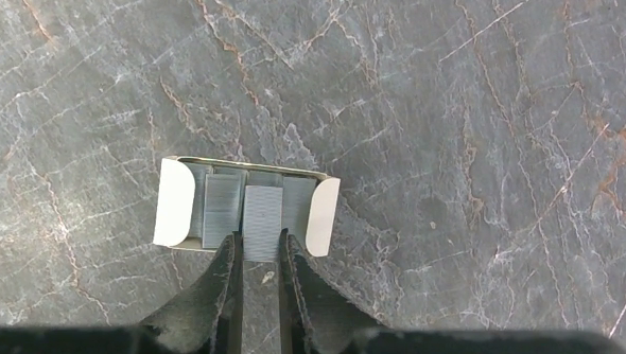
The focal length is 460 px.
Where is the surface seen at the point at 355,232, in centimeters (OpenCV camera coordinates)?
(1.7, 2.3, 19.0)

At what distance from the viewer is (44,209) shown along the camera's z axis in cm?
14.8

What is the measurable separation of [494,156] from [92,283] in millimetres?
171

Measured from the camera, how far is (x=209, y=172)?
0.150 metres

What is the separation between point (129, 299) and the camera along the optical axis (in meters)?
0.163

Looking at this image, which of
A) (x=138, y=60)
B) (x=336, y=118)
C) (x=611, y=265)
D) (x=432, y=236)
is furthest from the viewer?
(x=611, y=265)

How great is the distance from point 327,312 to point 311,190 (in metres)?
0.081

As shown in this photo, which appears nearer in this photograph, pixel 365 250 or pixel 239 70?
pixel 239 70

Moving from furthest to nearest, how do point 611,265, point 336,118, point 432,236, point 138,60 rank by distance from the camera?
point 611,265 → point 432,236 → point 336,118 → point 138,60

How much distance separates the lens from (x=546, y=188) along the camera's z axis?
0.219m

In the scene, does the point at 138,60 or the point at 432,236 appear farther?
the point at 432,236

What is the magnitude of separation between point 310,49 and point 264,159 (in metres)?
0.044

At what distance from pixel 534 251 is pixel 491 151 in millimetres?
56

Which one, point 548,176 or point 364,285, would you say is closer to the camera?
point 364,285

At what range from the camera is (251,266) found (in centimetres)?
17.7

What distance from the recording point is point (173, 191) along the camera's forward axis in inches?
5.75

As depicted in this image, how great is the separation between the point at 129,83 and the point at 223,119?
34 millimetres

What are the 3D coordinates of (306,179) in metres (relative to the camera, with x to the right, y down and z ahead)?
(-0.003, 0.001, 0.163)

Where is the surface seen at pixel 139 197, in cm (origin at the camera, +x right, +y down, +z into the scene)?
(-6.2, 0.7, 15.8)

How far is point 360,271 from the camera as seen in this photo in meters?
0.193

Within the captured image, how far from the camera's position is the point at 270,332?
0.603ft

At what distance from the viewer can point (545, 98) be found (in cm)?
21.0

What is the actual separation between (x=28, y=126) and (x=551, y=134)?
211 mm
